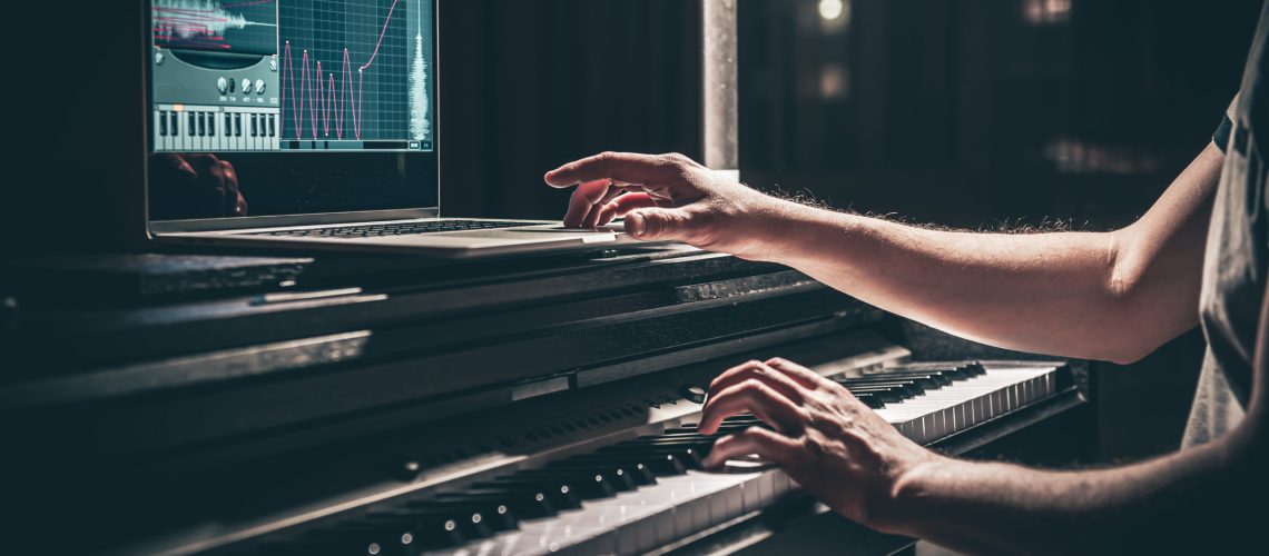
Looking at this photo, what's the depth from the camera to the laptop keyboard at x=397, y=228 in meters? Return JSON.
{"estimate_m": 1.25}

